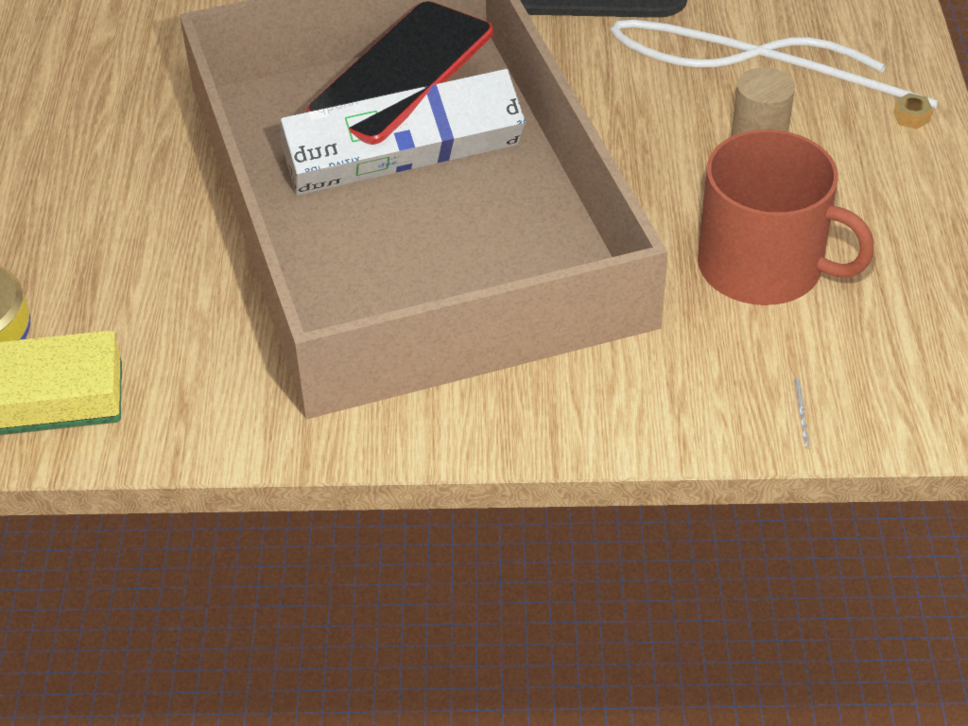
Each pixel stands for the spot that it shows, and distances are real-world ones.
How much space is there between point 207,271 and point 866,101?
0.547 metres

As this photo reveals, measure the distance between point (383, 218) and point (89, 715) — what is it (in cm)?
97.4

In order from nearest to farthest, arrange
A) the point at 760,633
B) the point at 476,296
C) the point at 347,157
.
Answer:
the point at 476,296 < the point at 347,157 < the point at 760,633

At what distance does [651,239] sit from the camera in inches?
45.88

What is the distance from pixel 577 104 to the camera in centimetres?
126.6

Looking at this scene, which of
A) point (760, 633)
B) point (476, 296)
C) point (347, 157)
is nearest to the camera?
point (476, 296)

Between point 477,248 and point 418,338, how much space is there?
0.496 feet

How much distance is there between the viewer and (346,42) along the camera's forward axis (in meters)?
1.412

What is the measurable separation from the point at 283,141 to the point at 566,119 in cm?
21.8

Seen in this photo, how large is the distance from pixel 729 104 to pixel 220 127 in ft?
1.356

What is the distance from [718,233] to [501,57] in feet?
1.035

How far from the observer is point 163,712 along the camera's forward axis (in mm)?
2014

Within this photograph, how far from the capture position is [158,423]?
116.0 cm

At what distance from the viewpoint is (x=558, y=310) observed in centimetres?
116.3

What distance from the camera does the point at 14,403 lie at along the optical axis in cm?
113.3

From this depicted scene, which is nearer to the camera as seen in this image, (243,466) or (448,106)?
(243,466)

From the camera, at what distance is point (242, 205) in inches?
48.35

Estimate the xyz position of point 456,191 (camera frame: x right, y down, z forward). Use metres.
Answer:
(-0.021, -0.132, 1.311)

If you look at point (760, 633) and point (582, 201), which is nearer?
point (582, 201)

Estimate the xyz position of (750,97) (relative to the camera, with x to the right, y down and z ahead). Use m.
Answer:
(0.194, -0.193, 1.245)

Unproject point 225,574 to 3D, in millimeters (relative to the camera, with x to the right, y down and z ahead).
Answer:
(-325, 266, 2148)

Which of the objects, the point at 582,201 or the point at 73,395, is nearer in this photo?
the point at 73,395

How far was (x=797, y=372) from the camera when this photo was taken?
1.181 metres
